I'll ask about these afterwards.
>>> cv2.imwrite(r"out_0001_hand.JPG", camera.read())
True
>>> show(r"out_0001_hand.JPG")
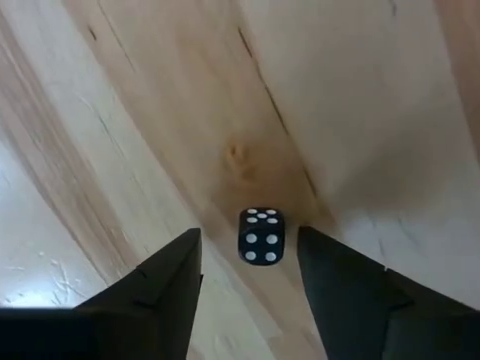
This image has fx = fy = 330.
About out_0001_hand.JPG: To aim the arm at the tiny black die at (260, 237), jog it 0.0 centimetres to the right and 0.9 centimetres up.
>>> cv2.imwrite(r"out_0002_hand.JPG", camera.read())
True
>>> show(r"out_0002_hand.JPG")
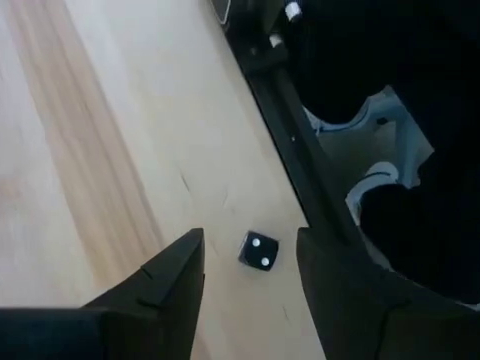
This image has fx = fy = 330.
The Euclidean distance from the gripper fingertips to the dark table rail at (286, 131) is 6.1 centimetres.
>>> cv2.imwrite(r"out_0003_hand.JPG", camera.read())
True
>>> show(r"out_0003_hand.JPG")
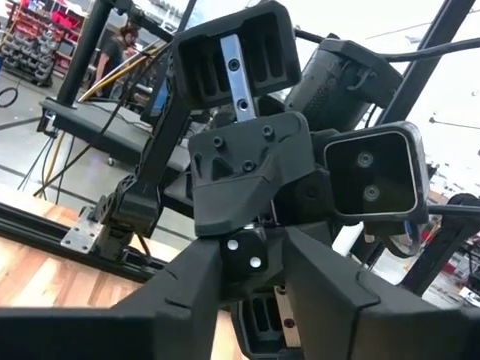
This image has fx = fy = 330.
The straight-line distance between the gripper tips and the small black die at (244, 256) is 1.4 centimetres.
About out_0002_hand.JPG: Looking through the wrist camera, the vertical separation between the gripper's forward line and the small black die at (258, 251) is 1.8 centimetres down.
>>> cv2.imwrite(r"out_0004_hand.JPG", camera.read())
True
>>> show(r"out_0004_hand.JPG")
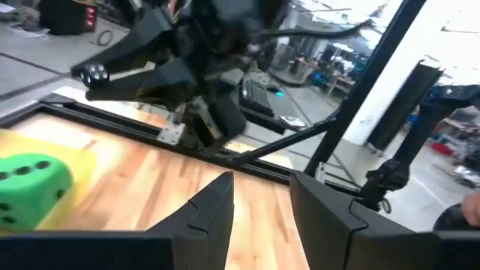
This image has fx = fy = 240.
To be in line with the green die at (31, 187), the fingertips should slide 27.9 centimetres to the left.
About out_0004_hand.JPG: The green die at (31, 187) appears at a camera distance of 30.5 centimetres.
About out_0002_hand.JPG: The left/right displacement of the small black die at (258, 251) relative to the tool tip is 0.4 centimetres to the right.
